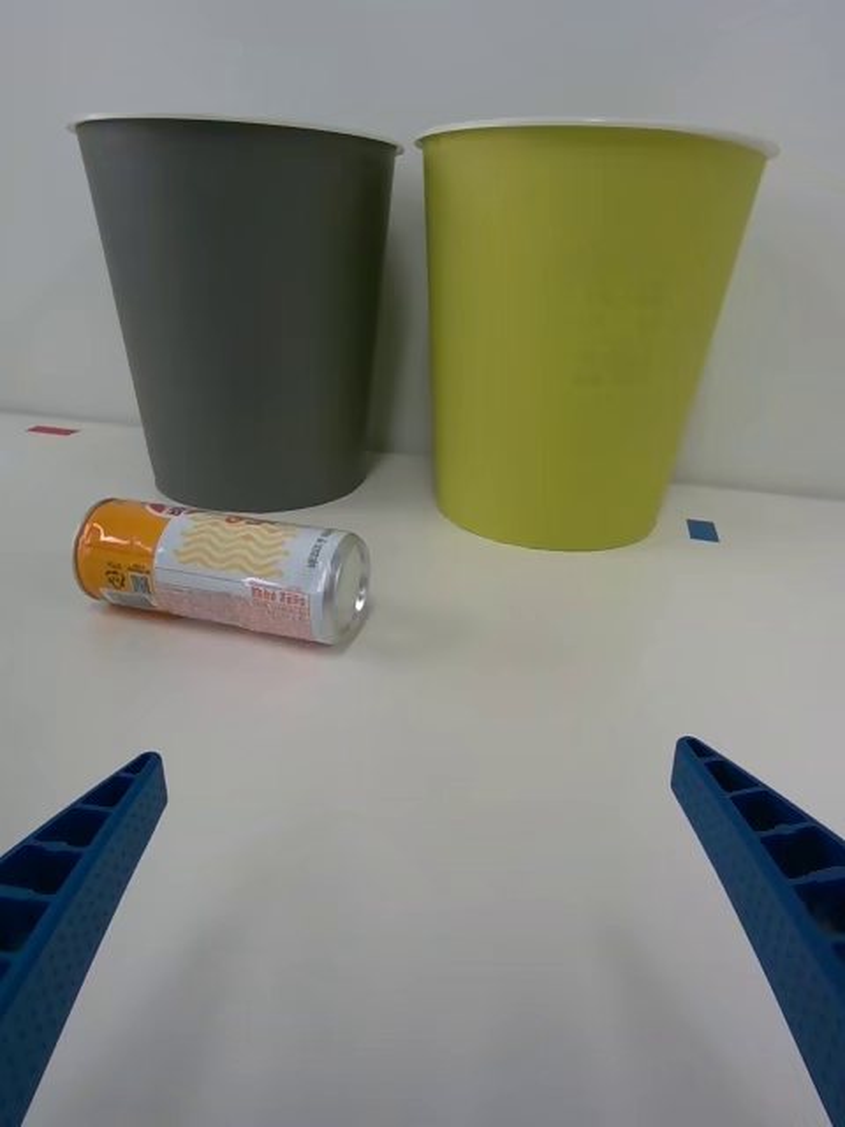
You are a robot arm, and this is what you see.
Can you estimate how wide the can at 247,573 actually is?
5.0 cm

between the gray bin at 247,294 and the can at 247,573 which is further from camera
the gray bin

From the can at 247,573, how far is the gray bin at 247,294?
19.1 cm

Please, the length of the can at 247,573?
14.0 cm

